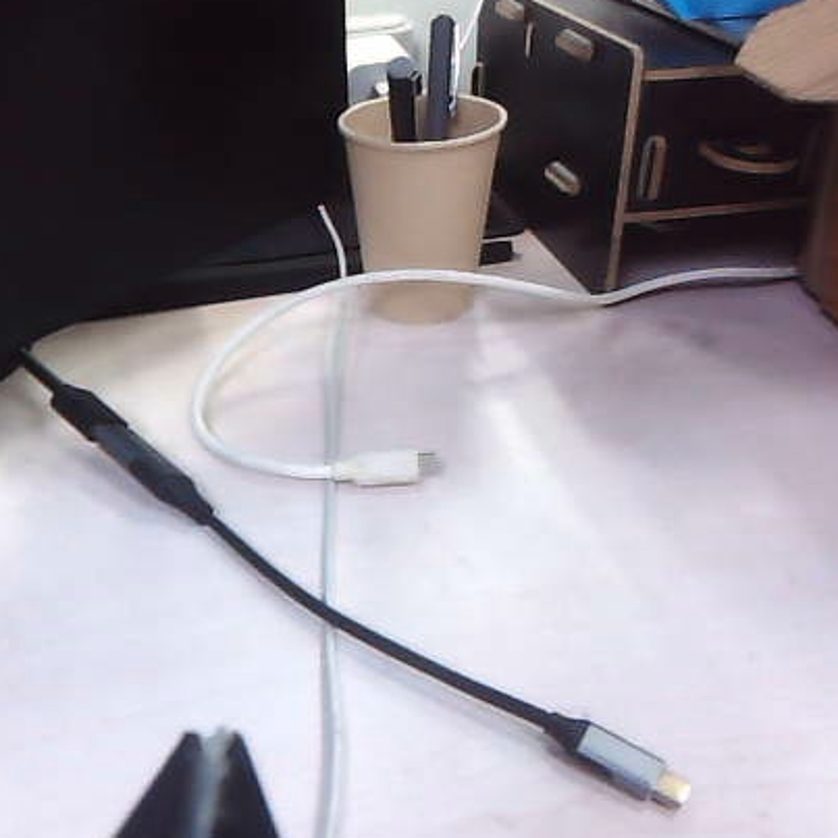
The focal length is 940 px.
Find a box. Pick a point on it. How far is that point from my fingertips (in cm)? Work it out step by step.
Where the fingertips would meet: pixel (216, 765), depth: about 9.5 cm
Box: pixel (649, 161), depth: about 42.3 cm
Forward = object depth - fingertip depth = 42.3 - 9.5 = 32.8 cm
Right of the fingertips: about 16.2 cm
Down from the fingertips: about -13.9 cm
Total distance = sqrt(forward^2 + right^2 + down^2) = sqrt(32.8^2 + 16.2^2 + (-13.9)^2) = 39.1 cm
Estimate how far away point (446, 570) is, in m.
0.316
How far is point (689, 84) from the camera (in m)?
0.408
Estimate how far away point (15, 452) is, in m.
0.388
